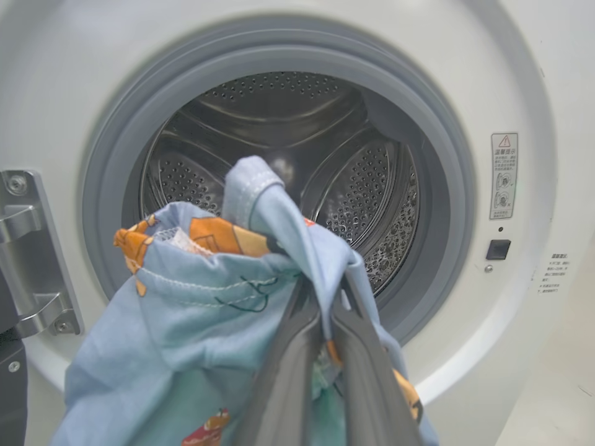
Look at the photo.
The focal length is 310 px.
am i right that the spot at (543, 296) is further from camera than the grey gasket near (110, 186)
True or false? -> True
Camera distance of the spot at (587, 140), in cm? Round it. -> 21
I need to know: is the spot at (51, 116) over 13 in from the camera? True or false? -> False
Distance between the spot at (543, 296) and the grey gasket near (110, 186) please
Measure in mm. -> 354
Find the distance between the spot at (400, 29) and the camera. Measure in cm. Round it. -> 17
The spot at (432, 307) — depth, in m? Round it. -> 0.27
